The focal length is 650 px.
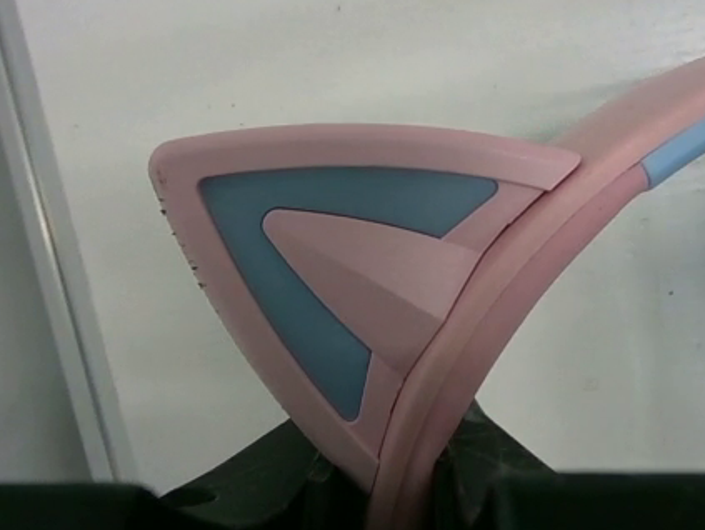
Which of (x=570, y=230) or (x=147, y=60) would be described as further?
(x=147, y=60)

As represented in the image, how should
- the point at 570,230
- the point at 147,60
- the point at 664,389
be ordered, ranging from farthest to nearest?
the point at 147,60 → the point at 664,389 → the point at 570,230

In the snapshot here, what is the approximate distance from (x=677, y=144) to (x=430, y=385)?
4.6 centimetres

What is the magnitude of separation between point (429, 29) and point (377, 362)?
132 millimetres

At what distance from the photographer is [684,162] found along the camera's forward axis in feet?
0.276

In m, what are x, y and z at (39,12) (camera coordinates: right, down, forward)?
(-0.099, -0.080, 0.224)

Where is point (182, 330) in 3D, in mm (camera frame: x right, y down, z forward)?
(-57, 23, 226)

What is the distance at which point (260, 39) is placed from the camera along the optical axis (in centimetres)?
20.4

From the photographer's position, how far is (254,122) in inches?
8.17

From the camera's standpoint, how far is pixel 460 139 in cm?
8.3

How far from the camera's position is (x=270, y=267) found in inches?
3.43

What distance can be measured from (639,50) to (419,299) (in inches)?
5.06

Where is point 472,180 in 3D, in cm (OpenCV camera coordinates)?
(1.5, -1.1, 8.3)

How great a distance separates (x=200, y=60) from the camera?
0.210 metres

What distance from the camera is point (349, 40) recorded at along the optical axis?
0.642 feet

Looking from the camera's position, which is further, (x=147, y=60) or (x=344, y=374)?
(x=147, y=60)

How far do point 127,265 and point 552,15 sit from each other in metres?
0.156

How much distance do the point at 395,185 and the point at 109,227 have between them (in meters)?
0.168

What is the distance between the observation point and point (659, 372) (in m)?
0.182

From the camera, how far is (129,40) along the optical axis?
217 mm

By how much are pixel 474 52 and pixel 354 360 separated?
0.421ft

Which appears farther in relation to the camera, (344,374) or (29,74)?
(29,74)

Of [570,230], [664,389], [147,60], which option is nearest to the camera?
[570,230]
